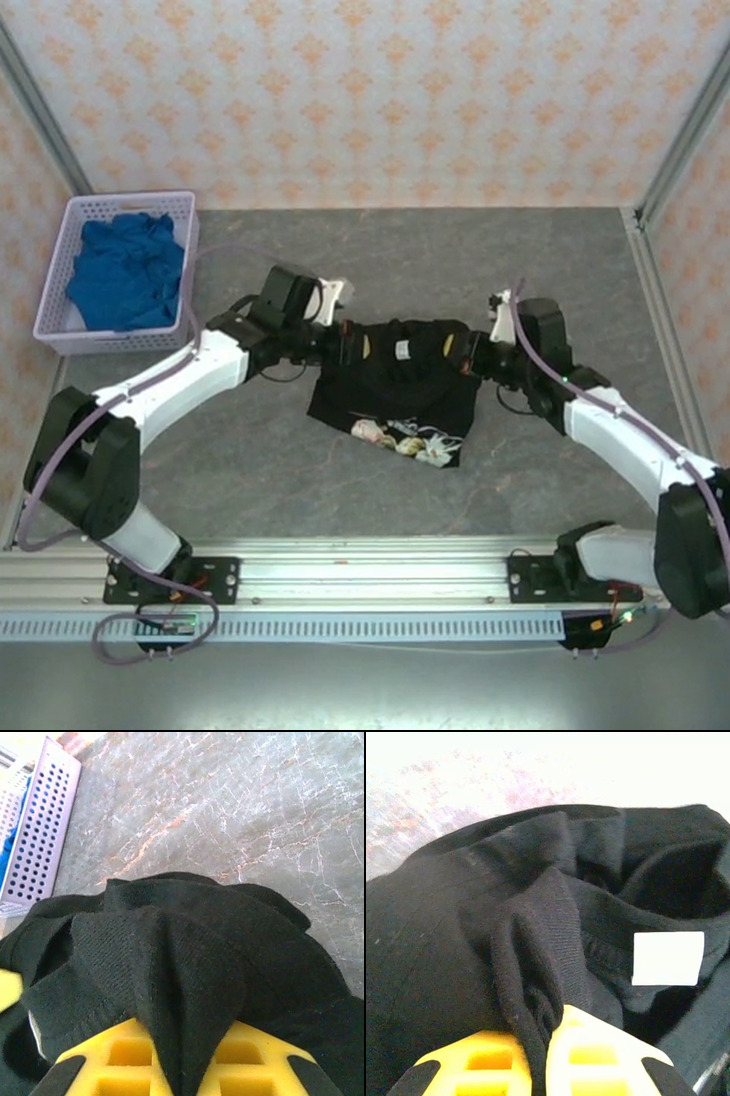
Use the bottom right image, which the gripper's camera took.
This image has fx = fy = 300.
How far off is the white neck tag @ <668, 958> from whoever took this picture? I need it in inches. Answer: ~4.6 inches.
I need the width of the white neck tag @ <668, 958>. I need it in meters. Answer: ~0.026 meters.
